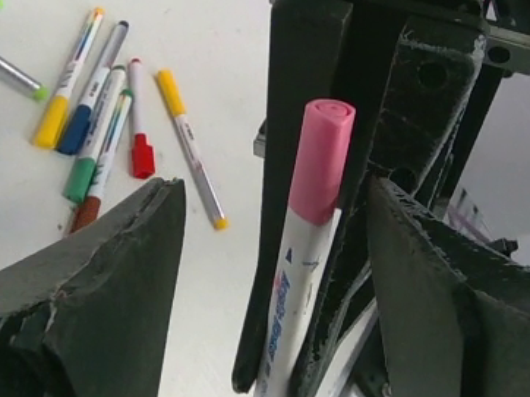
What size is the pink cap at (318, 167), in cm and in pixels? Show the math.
Real span ≈ 3.2 cm
Opposite edges: (308, 221), (332, 99)
Span in the image = sqrt((332 - 308)^2 + (221 - 99)^2) = 124 px
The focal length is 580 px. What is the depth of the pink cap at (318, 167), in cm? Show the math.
Distance = focal length * real span / span in the image = 580 * 3.2 / 124 = 15.0 cm
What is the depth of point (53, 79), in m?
0.412
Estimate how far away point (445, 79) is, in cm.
14.8
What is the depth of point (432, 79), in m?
0.150
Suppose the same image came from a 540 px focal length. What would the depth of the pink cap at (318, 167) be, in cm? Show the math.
Distance = focal length * real span / span in the image = 540 * 3.2 / 124 = 13.9 cm
